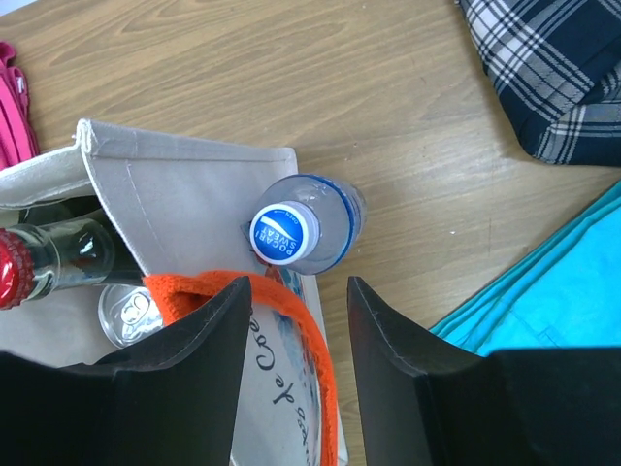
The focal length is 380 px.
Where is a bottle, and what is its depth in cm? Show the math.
Pixel: (81, 251)
Edge pixels: (58, 222), (70, 286)
Size in the image = √((70 - 58)² + (286 - 222)²) = 65 px
Actual size ≈ 2.5 cm
Distance = focal length × actual size / size in the image = 380 × 2.5 / 65 = 14.6 cm
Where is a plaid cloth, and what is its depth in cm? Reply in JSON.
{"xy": [550, 53], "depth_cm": 28.8}
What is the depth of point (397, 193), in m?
0.369
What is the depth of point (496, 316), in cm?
33.9
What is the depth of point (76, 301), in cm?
27.0
